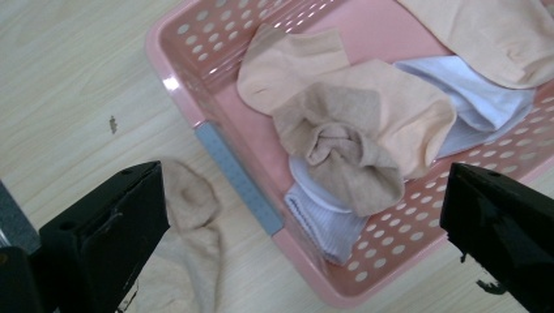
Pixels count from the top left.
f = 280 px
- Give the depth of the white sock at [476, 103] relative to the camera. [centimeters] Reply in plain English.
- From where the picture was taken, the white sock at [476, 103] is about 21.4 centimeters away.
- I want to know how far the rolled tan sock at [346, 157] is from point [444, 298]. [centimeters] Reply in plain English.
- The distance separating the rolled tan sock at [346, 157] and point [444, 298] is roughly 17.5 centimeters.
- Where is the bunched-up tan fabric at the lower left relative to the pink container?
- On the wooden surface, beside it
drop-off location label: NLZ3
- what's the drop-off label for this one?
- The drop-off label is NLZ3.
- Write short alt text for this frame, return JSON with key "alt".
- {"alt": "Gripper view of a pink basket of soft-coloured socks on a light wood-look surface, with one tan piece outside"}
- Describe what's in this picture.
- A pink perforated plastic basket holding beige, peach and pale blue sock-like items sits on a light wood-look surface, with another tan fabric piece outside it and black gripper fingers at the edges.
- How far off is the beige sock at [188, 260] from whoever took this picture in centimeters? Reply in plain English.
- From where the picture was taken, the beige sock at [188, 260] is about 25.5 centimeters away.
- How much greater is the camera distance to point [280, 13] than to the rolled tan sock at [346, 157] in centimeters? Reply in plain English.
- Along the depth axis, point [280, 13] lies beyond the rolled tan sock at [346, 157] by 3.6 centimeters.
